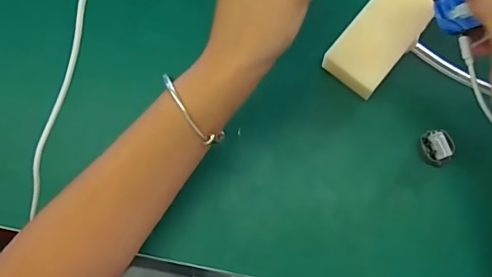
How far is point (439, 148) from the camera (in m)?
0.35
